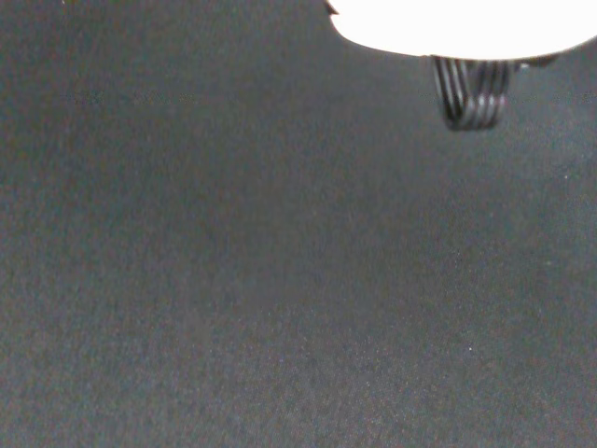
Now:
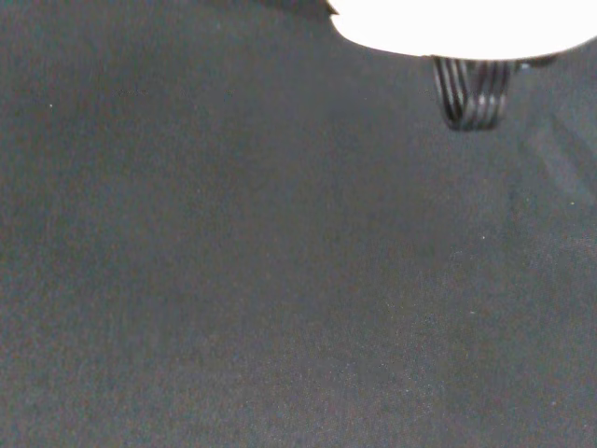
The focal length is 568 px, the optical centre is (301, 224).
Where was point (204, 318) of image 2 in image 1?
[240, 260]
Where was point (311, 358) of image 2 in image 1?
[361, 309]
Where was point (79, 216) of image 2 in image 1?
[96, 137]
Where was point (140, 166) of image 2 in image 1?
[168, 81]
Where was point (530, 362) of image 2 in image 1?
out of view
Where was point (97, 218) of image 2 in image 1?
[117, 141]
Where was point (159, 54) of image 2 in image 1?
out of view
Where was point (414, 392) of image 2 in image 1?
[477, 350]
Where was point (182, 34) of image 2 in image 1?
out of view
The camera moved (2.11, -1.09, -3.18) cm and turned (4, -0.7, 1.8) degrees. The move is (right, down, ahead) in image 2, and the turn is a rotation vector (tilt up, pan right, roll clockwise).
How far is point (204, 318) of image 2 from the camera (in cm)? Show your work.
In image 1: (240, 260)
Lens distortion: small
Without the rotation = (240, 260) rotated by (-4, 0.7, -1.8) degrees = (248, 302)
Parallax in x = 248 - 204 = 44 px
Pixels from centre = 248 - 301 = -53 px
Depth = (focal length * move right - pixels from centre * move ahead) / parallax = (568 * 2.11 - (-53) * (-3.18)) / 44 = (1198.48 - 168.54) / 44 = 1029.94 / 44 = 23.4 cm
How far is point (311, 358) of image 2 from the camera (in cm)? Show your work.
In image 1: (361, 309)
Lens distortion: small
Without the rotation = (361, 309) rotated by (-4, 0.7, -1.8) degrees = (372, 348)
Parallax in x = 372 - 311 = 61 px
Pixels from centre = 372 - 301 = 71 px
Depth = (focal length * move right - pixels from centre * move ahead) / parallax = (568 * 2.11 - 71 * (-3.18)) / 61 = (1198.48 - (-225.78)) / 61 = 1424.26 / 61 = 23.3 cm
